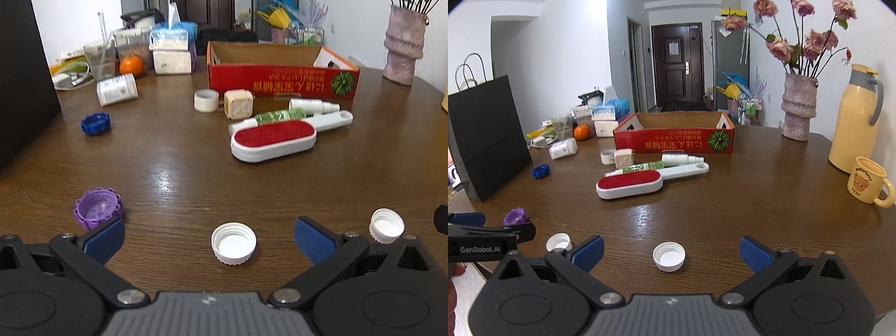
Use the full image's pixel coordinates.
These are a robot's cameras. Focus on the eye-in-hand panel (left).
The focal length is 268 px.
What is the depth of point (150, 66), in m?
0.710
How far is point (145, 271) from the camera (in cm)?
22.4
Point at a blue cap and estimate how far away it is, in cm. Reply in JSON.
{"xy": [95, 123], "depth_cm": 43.3}
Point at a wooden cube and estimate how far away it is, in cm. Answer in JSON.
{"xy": [239, 103], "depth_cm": 44.0}
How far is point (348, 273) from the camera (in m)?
0.073
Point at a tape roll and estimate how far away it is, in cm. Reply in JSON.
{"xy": [205, 99], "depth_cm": 47.1}
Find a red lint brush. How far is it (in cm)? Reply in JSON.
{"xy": [273, 140], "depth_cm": 34.6}
